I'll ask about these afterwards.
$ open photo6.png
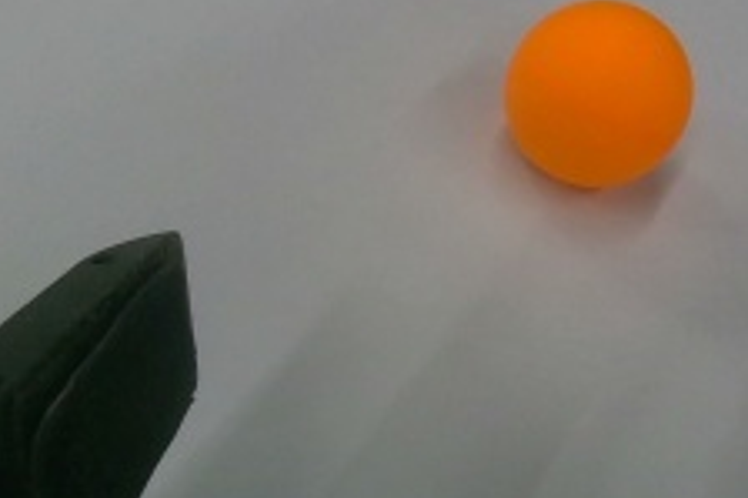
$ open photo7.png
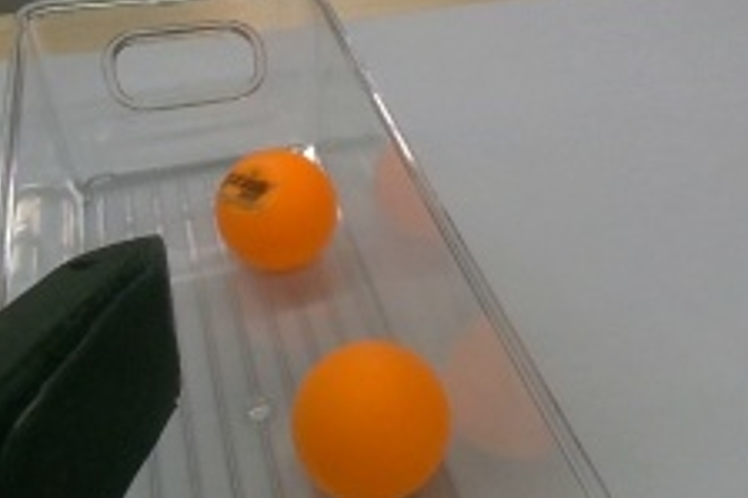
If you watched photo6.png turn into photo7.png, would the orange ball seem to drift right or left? left
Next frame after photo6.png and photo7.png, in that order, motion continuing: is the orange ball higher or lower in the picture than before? lower
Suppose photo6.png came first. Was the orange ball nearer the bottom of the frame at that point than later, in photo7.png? no
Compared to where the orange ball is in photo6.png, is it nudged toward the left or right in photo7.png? left
